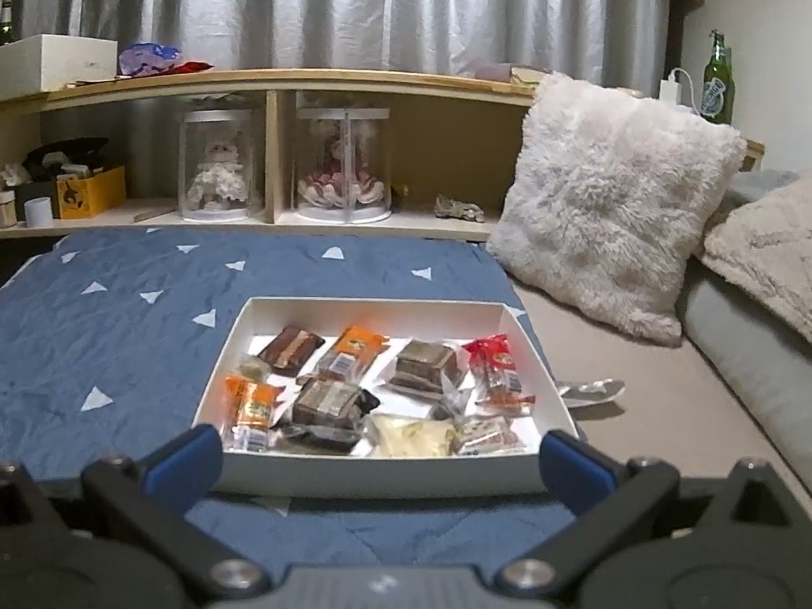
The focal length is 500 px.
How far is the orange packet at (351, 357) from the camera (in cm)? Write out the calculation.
Physical span ≈ 4.5 cm
Edge pixels: (334, 343), (367, 369)
Span in the image = √((367 − 334)² + (369 − 343)²) = 42 px
Distance from the camera = focal length × physical span ÷ span in the image = 500 × 4.5 ÷ 42 = 53.6 cm
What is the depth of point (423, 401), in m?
0.50
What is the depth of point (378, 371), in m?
0.55
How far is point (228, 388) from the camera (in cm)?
46.1
